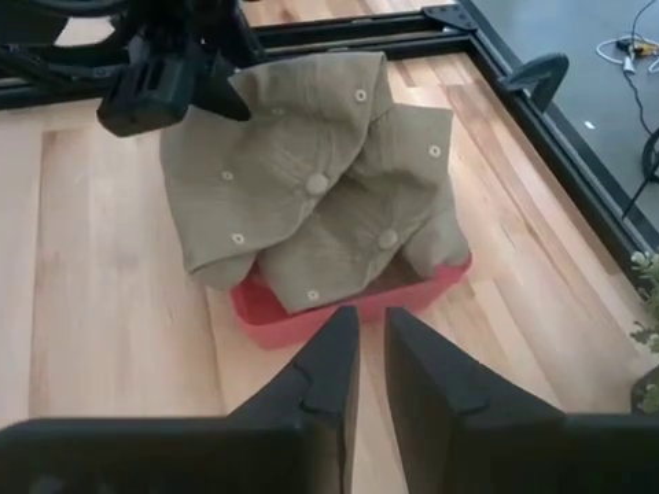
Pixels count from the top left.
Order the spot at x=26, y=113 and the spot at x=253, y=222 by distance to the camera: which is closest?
The spot at x=253, y=222
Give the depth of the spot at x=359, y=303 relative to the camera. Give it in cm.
33.3 centimeters
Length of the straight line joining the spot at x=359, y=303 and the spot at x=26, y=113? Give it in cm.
43.3 centimeters
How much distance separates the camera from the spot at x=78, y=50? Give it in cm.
51.6 centimeters
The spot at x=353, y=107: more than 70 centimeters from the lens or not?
No
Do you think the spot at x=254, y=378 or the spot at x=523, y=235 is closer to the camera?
The spot at x=254, y=378
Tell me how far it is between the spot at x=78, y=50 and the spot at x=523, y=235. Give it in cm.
53.7 centimeters
